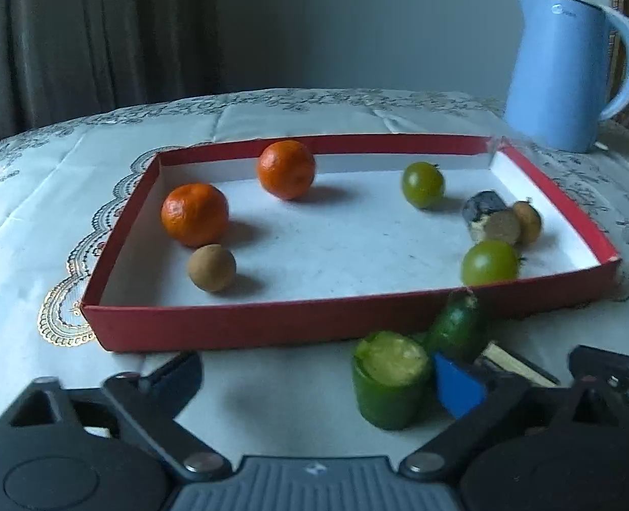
Query: Is it more than 3 inches from the camera to the red tray seen at (235, 326)? Reply YES or NO.
Result: YES
Query: Estimate the distance from the camera to the spot at (620, 368). I need it in inches.
Result: The distance between the lens and the spot at (620, 368) is 4.7 inches.
Query: Along the viewing direction, how far away is the spot at (335, 52), in inches?
Result: In camera coordinates, the spot at (335, 52) has a depth of 41.9 inches.
Query: Estimate how far from the lens the spot at (74, 84) is. I need it in inches.
Result: The spot at (74, 84) lies at roughly 26.0 inches from the camera.
